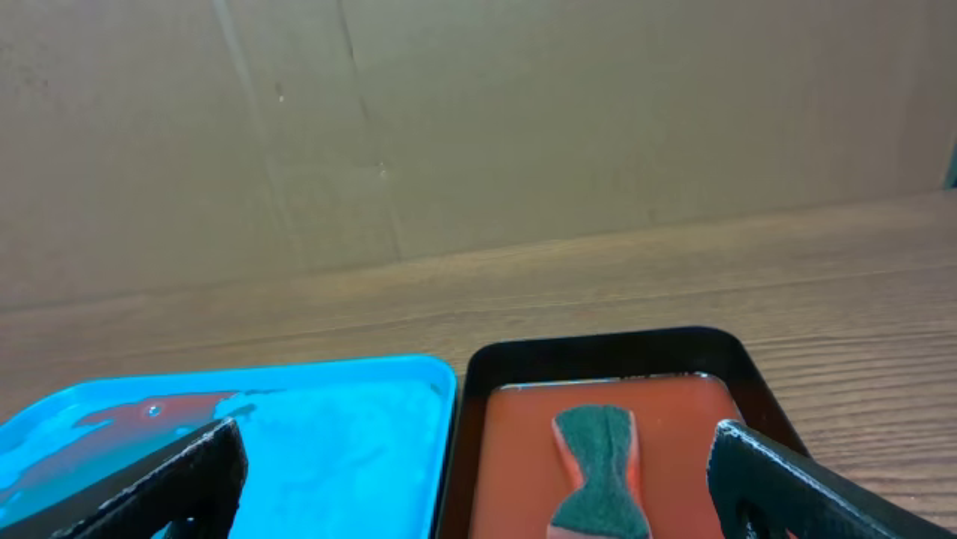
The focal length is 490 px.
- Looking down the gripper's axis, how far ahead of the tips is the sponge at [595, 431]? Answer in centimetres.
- I'd say 15.4 centimetres.
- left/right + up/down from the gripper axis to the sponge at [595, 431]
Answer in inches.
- The gripper should go 2.9 inches to the right and 5.5 inches down.
